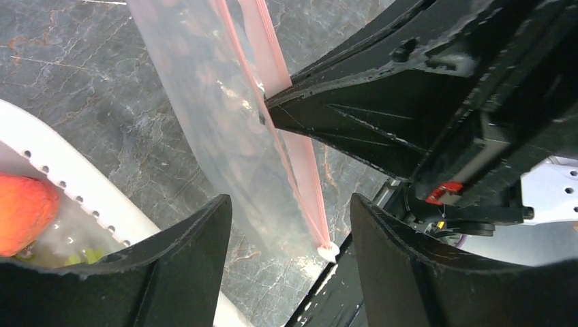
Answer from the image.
- Relative to the camera, is the point at (361, 221) nearer than the point at (120, 138)? (Y/N)
- Y
- What depth would a depth sensor at the camera report for the point at (437, 164) in cm? Tell me briefly.
- I'd say 11.6 centimetres.
- Quick one: how much further out is the point at (189, 182) than the point at (391, 150) in cm? Tell me briefly.
- Depth difference is 18.9 centimetres.
- is the point at (374, 146) nearer to camera compared to the point at (554, 166)
(Y/N)
- Y
- what is distance between the point at (554, 166) and the point at (189, 182)
Give it in cm. Tell me briefly.
- About 37.2 centimetres, straight-line.
